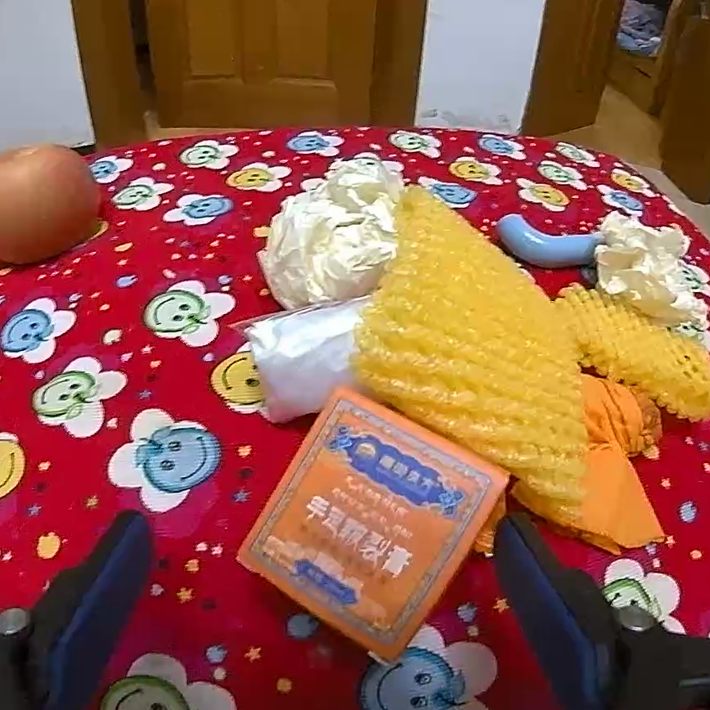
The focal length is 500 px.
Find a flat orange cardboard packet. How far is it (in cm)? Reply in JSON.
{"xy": [370, 523], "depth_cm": 10.1}
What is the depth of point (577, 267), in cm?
24.0
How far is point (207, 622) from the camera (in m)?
0.129
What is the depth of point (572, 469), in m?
0.121
